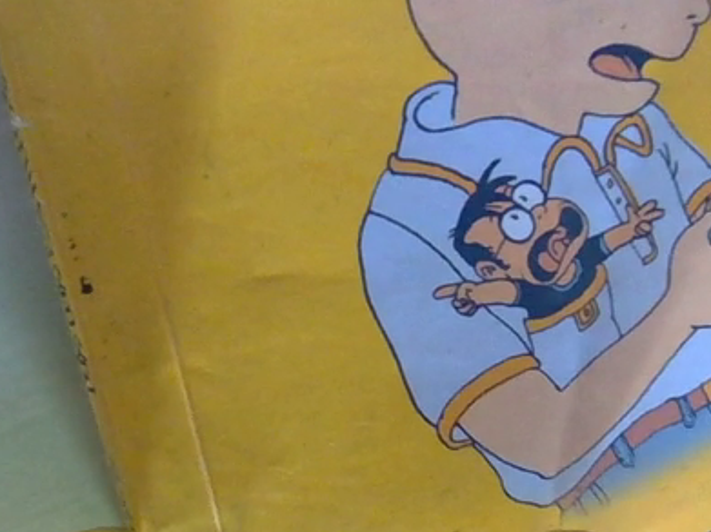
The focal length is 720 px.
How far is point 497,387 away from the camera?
0.10 meters

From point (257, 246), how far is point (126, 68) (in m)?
0.02

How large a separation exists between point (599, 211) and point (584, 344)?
0.02 m

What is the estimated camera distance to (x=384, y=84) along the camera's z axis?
0.08 metres

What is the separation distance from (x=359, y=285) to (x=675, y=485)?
63 millimetres

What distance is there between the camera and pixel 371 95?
0.260ft

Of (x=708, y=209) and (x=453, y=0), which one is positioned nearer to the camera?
(x=453, y=0)

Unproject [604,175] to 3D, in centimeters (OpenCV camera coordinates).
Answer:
(3.1, -1.1, 9.1)

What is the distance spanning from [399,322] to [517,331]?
1.7 cm

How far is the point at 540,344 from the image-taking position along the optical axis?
95 millimetres

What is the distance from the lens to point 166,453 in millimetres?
82

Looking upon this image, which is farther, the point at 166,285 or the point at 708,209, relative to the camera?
the point at 708,209

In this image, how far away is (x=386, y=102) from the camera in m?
0.08

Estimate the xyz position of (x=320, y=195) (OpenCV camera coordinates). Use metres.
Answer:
(-0.004, -0.008, 0.081)

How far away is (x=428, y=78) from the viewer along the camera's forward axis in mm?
81

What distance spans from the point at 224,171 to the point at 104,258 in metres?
0.02

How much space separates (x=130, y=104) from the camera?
7.2 cm

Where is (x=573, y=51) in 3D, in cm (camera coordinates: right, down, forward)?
(2.6, -2.5, 8.6)

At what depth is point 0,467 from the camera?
0.279ft
